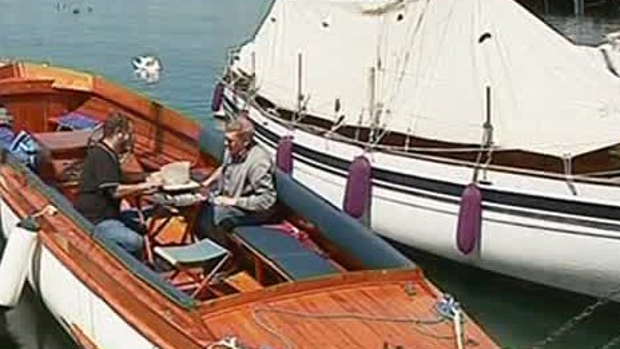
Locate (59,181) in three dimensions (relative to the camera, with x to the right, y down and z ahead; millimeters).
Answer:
(-3135, 84, 11692)

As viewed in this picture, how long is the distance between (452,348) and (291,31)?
415 inches

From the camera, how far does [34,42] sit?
41309 millimetres

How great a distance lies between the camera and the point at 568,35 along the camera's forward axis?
43078mm

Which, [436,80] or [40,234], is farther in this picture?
[436,80]

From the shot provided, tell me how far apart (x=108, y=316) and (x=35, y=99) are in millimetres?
7990

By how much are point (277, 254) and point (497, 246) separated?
3.57m

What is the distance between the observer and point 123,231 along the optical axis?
8794 mm

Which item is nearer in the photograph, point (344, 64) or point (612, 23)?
point (344, 64)

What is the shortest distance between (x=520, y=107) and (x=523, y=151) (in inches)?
20.9

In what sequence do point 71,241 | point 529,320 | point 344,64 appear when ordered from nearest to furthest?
point 71,241 → point 529,320 → point 344,64

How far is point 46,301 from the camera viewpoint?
31.2 ft

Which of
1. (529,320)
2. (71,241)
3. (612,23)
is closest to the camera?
(71,241)

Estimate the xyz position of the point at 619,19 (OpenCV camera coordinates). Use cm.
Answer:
(1654, -832, 5216)

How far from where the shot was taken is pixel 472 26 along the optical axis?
1227 centimetres

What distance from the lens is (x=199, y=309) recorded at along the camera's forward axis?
6782 mm

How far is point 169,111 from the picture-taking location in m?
12.9

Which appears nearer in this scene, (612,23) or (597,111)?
(597,111)

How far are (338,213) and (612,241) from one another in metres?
3.34

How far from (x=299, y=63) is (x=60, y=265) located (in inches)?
295

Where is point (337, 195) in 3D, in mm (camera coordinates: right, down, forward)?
(356, 285, 12677)

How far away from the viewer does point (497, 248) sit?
10939mm

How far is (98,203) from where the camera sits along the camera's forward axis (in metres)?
9.30
